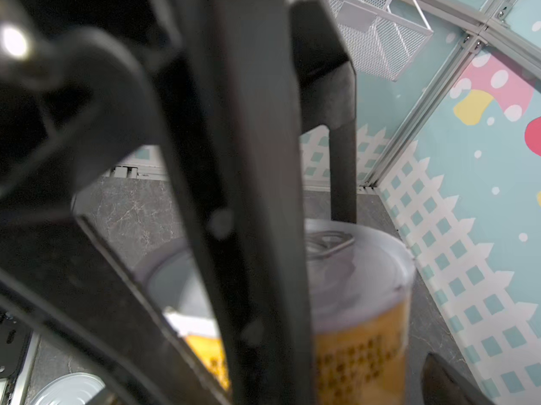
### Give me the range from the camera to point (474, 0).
Approx. 21.4in

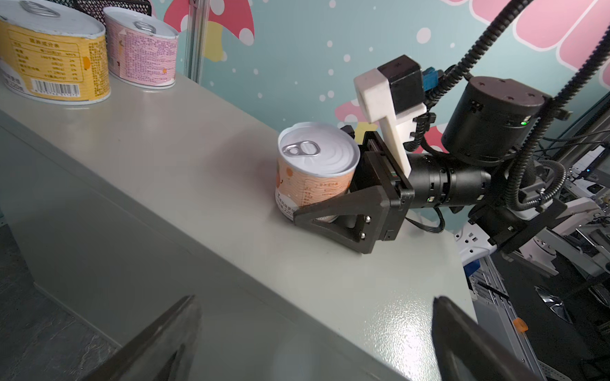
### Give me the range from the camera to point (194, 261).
Approx. 7.6in

